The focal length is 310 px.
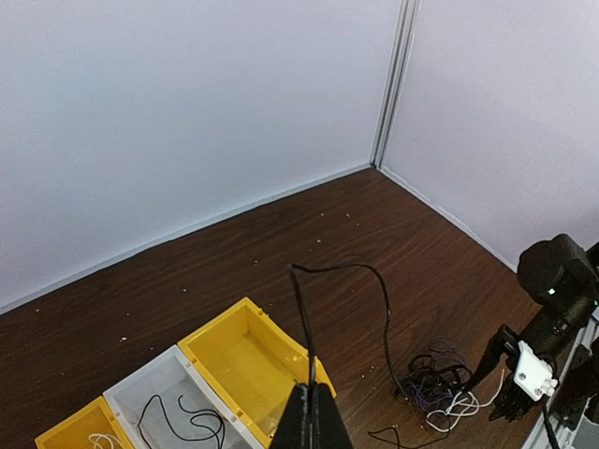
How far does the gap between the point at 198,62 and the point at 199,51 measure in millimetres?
18

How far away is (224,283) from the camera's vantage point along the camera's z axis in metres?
0.540

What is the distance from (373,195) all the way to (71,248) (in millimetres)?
696

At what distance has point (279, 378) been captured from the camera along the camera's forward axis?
0.419 metres

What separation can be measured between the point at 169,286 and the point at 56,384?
270 mm

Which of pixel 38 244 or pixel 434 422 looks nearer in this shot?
pixel 434 422

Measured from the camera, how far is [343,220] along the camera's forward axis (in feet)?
2.283

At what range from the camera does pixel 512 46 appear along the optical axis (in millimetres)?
483

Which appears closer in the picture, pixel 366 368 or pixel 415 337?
pixel 366 368

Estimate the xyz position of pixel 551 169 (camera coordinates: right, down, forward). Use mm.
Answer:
(516, -135, 519)

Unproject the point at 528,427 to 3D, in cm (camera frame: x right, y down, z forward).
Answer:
(35.8, 31.6, 35.7)

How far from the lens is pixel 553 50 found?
1.359 feet

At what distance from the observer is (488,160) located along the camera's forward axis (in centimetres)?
64.4

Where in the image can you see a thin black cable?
(387, 314)

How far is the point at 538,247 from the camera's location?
0.267 m

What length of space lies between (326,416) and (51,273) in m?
0.657

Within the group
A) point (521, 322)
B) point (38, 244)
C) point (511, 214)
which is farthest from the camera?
point (511, 214)

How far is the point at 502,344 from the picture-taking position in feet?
0.989
